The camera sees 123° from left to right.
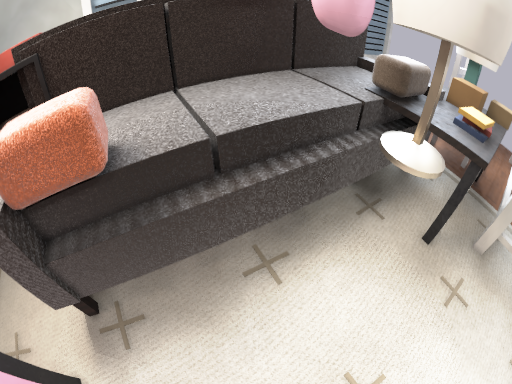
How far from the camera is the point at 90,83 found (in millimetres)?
836

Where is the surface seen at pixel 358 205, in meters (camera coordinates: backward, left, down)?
(-1.317, -0.607, 0.080)

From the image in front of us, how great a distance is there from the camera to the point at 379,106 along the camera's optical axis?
106.2cm

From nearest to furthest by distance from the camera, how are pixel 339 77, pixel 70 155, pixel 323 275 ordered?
pixel 70 155 → pixel 323 275 → pixel 339 77

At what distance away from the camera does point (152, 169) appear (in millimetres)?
680

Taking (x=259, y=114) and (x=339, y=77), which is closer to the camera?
(x=259, y=114)

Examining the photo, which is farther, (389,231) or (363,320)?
(389,231)

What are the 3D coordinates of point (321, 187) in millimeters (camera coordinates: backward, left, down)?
(-1038, -294, -20)

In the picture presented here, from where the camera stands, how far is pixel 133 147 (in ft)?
2.284

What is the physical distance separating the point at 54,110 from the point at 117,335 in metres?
0.892

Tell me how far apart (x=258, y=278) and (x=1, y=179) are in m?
1.017

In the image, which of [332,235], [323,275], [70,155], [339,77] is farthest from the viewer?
[339,77]

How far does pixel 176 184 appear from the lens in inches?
30.00

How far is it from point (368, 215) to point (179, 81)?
126.1cm

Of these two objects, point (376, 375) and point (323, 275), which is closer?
point (376, 375)

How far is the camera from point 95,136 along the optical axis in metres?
0.491

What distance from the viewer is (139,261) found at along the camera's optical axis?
2.452ft

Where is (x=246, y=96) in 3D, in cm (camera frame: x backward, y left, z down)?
(-97.9, 4.1, -41.6)

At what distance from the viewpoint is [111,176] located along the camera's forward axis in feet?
2.020

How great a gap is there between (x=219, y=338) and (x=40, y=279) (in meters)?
0.695

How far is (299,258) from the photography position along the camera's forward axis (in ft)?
3.525

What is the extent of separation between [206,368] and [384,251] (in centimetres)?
99.2

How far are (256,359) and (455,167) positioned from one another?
223.5 cm
